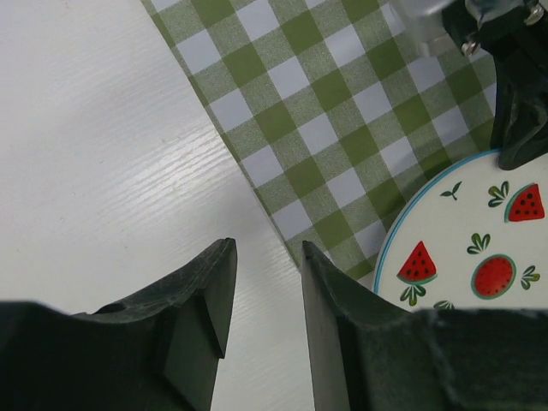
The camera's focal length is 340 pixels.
On which side, left or right, of the fingers is the cloth @ 317,90?
Right.
What about the plate @ 465,246, within 20 in of the jaw tips? Return a boolean.
True
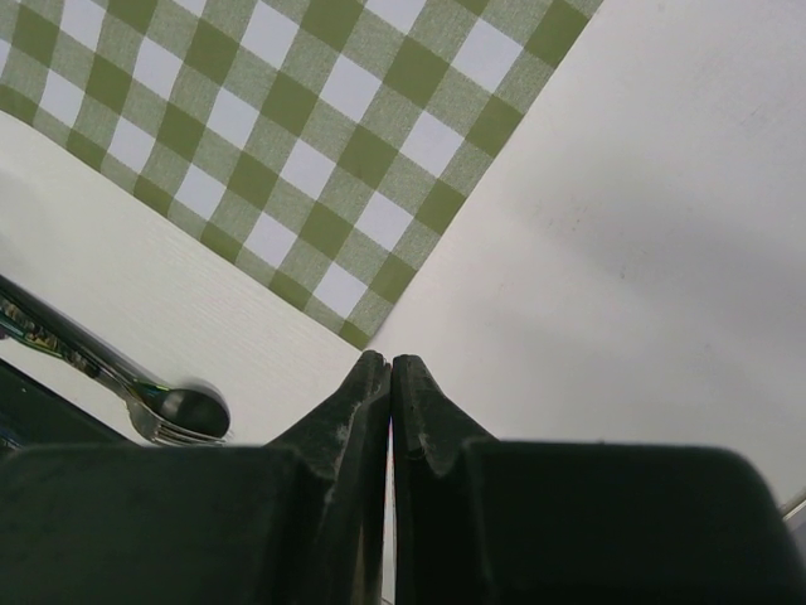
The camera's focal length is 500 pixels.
On which side, left or right, of the fingers is the green-and-white checked cloth @ 315,138?
Left.
